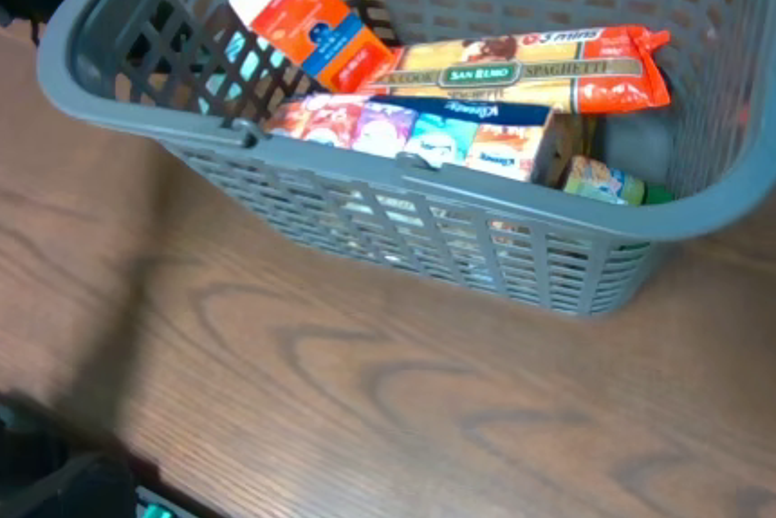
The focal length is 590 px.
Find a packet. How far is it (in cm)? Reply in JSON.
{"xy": [582, 71], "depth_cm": 47.4}
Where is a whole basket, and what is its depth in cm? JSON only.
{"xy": [522, 248], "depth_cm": 36.9}
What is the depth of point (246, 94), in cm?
50.7
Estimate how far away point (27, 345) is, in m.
0.613
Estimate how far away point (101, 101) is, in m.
0.340
